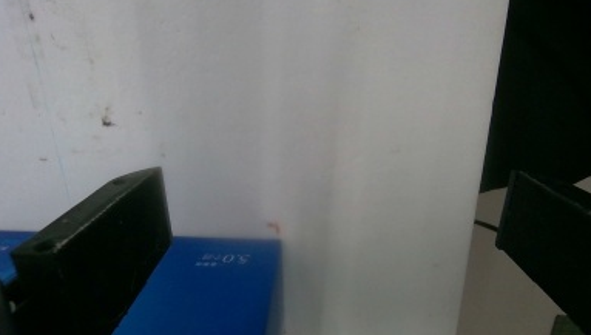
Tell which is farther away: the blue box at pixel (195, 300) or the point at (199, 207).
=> point at (199, 207)
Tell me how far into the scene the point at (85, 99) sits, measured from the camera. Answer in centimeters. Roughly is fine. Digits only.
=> 22
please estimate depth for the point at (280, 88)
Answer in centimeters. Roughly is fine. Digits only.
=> 22
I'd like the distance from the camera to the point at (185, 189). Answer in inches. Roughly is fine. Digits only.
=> 10
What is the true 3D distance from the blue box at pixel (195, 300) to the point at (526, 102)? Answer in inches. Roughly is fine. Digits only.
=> 13
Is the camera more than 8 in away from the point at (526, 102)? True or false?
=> true
